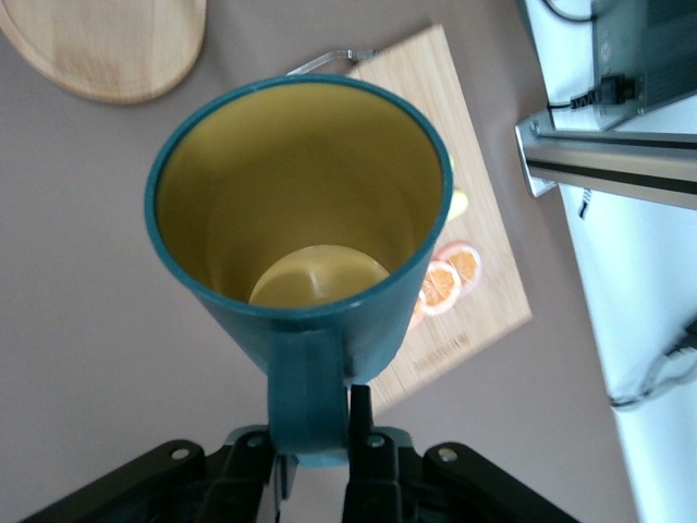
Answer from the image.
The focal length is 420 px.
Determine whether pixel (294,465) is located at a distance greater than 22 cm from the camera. no
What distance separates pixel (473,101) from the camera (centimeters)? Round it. About 41 cm from the camera.
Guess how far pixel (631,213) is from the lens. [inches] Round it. 20 in, roughly.
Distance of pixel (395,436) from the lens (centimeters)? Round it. Its depth is about 13 cm.
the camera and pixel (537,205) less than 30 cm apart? no
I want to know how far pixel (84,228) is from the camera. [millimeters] It's roughly 345 mm from the lens.
